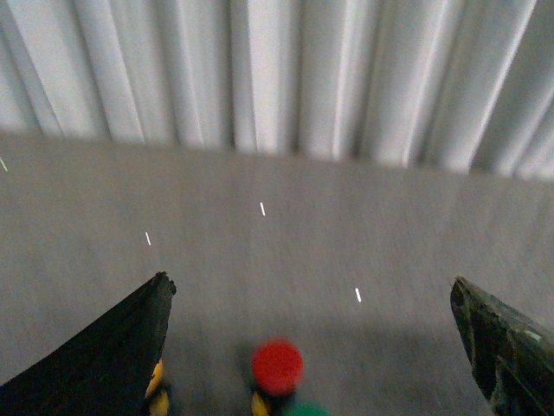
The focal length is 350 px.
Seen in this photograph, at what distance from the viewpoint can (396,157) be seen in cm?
64.0

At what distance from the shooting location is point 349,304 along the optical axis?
41.3cm

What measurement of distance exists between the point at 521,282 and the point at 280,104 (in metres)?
0.469

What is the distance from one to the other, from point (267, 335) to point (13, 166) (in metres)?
0.666

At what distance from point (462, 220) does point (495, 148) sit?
16.9cm

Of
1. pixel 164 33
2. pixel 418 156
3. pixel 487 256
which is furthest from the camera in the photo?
pixel 418 156

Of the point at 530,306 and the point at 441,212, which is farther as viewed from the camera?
the point at 441,212

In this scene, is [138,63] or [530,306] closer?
[530,306]

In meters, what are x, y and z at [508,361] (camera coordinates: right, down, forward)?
(0.052, 0.033, 0.076)

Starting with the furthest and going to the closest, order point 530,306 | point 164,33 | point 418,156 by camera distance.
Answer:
point 418,156 → point 164,33 → point 530,306

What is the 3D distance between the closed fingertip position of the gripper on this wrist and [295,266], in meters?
0.372

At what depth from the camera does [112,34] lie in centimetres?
58.4

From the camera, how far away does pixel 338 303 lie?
0.414 meters

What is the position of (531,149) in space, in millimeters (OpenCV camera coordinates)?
(457, -114, 613)

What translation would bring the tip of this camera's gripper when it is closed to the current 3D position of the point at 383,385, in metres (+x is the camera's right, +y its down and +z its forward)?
(0.093, 0.142, 0.223)

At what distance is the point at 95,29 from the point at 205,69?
7.46 inches

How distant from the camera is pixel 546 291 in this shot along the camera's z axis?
44.3 cm

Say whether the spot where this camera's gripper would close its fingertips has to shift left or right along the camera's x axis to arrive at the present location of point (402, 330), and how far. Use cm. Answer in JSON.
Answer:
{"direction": "right", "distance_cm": 13.1}

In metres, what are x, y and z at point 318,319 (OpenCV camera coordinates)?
(0.047, 0.121, 0.392)

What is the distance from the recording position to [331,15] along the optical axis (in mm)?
527

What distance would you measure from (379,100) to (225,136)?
0.969 ft

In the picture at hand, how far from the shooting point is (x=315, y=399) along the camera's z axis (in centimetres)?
31.0

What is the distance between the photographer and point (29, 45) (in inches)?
23.59

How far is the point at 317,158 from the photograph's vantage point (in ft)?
2.283

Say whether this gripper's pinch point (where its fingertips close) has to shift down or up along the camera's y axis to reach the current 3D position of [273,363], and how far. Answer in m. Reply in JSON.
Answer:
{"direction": "down", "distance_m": 0.092}

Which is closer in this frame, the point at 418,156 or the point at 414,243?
the point at 414,243

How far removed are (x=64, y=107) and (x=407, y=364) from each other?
72.8cm
